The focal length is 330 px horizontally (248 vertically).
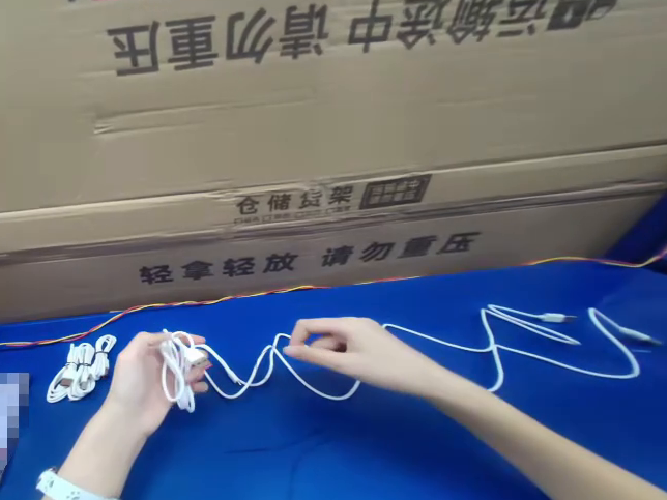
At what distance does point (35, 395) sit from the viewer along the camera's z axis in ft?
0.84

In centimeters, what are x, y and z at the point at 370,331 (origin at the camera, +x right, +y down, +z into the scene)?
(2.9, 9.1, 31.3)

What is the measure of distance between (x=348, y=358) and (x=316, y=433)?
0.12 metres

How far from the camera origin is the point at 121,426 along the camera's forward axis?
7.60 inches

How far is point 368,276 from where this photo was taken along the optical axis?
0.61 metres

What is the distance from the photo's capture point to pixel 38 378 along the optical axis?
0.917 ft

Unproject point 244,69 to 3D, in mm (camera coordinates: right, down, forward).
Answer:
(-79, -217, 325)

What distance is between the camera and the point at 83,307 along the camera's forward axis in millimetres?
388

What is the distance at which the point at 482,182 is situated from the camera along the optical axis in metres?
0.55

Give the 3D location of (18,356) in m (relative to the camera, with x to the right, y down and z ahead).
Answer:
(-0.394, 0.187, 0.300)

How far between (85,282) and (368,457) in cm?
40.4

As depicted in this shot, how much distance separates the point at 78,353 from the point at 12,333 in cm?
14.7

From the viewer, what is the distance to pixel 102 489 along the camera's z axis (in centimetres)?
16.6

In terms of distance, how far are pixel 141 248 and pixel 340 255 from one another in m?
0.29

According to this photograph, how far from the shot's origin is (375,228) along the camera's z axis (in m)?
0.54

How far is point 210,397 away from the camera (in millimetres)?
318
